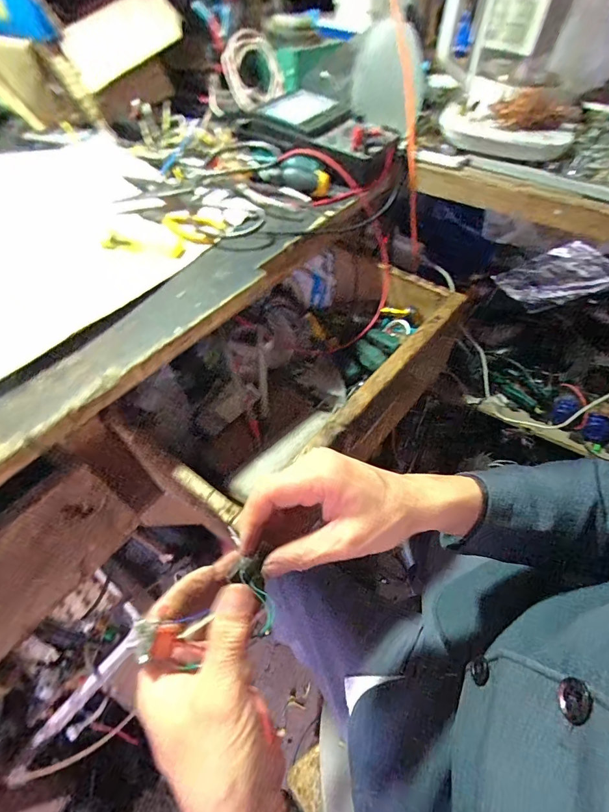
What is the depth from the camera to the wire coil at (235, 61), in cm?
53.4
